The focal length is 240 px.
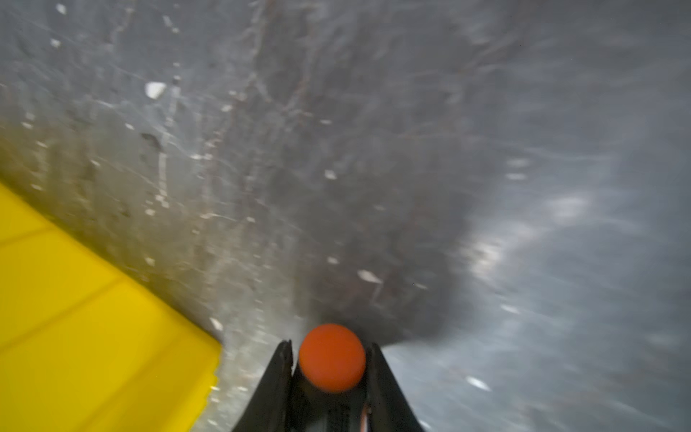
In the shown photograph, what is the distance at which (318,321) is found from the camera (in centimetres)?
10.3

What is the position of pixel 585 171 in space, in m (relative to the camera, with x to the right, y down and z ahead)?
(0.066, -0.011, 0.063)

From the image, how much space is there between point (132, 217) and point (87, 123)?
0.042 m

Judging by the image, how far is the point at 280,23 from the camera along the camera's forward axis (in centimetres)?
7.2

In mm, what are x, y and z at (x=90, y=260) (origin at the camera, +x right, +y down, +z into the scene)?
(-118, 21, 118)

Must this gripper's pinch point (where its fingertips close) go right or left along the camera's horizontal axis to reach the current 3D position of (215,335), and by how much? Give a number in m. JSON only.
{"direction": "left", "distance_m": 0.059}

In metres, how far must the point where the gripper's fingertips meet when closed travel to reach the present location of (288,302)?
0.026

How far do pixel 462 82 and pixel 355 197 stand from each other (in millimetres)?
42

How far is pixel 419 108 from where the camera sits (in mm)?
69

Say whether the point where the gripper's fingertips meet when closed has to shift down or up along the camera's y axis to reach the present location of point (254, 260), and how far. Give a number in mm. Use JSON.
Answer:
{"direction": "up", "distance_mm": 32}

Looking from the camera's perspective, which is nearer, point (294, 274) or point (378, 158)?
point (378, 158)

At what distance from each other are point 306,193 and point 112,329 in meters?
0.100

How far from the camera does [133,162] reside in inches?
4.14

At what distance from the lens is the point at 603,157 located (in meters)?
0.061

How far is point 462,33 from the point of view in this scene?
61mm

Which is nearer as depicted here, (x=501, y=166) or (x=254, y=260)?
(x=501, y=166)

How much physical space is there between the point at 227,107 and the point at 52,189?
4.70 inches

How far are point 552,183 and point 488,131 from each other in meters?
0.022

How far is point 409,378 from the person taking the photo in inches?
3.91

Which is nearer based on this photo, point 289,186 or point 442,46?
point 442,46

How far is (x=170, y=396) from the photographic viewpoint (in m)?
0.097

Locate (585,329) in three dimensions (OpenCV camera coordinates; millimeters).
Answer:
(78, 33, 75)

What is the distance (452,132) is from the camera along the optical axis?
6.8 cm

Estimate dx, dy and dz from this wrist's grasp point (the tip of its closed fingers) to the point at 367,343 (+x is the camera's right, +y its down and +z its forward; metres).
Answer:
(0.015, -0.001, 0.005)
